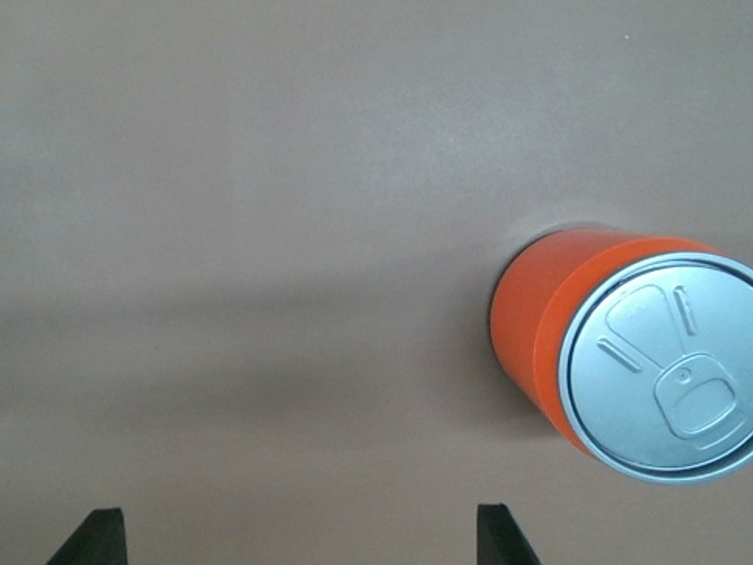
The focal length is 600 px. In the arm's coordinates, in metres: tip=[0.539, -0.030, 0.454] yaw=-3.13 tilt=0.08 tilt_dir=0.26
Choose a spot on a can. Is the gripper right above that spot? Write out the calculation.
Can: pixel (658, 349)
Spot straight below the gripper: (362, 294)
Offset right in the picture ≈ 0.214 m
Offset up in the picture ≈ -0.013 m
Picture right, in the arm's axes = (cos(yaw), sin(yaw)) = (cos(-3.13), sin(-3.13)) = (-1.000, -0.012)
Picture up, in the arm's axes = (-sin(yaw), cos(yaw)) = (0.012, -1.000)
Move = offset right × picture right + offset up × picture up = 0.214 × (-1.000, -0.012) + (-0.013) × (0.012, -1.000) = (-0.214, 0.010) m
Goal = tip + move = (0.539, -0.030) + (-0.214, 0.010) = (0.325, -0.020) m
Length of the move = √((-0.214)² + 0.010²) = 0.214 m
Lined up (within 0.02 m)? 0.214 ≥ 0.02, so no
